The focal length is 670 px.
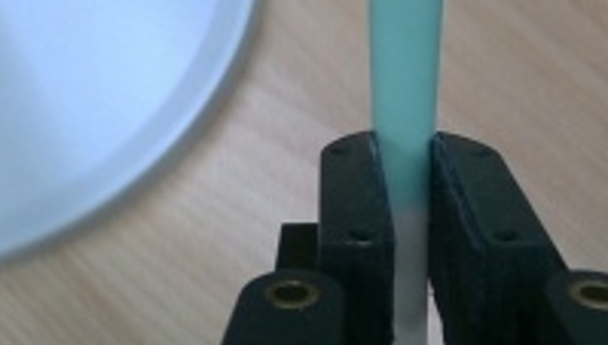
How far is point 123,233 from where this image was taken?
0.207m

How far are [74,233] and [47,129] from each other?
3.4 centimetres

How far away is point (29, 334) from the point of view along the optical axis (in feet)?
0.652

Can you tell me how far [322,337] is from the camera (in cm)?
6.4

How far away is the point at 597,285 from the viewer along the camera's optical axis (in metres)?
0.069

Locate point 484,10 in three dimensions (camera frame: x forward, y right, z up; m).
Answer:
(0.224, 0.063, 0.056)

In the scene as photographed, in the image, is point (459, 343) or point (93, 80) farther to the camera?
point (93, 80)

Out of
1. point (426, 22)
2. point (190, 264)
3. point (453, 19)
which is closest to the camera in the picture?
point (426, 22)

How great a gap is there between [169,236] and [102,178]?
0.026 metres

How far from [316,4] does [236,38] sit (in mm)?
33

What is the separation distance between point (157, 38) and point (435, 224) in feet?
0.480

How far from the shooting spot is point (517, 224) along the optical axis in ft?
0.253

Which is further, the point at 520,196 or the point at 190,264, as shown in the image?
the point at 190,264

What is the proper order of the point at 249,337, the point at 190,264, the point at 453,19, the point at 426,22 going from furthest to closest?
the point at 453,19 → the point at 190,264 → the point at 426,22 → the point at 249,337

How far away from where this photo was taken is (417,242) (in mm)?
109

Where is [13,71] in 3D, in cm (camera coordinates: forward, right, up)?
(21.7, -9.2, 3.2)

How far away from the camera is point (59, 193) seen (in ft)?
0.663

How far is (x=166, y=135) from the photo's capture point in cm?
20.6

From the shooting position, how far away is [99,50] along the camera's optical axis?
218 mm

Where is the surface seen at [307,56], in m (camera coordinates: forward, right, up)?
(0.223, 0.001, 0.039)

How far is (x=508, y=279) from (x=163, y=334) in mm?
141

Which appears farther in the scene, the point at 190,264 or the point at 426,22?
the point at 190,264

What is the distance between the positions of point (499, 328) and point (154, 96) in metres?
0.158
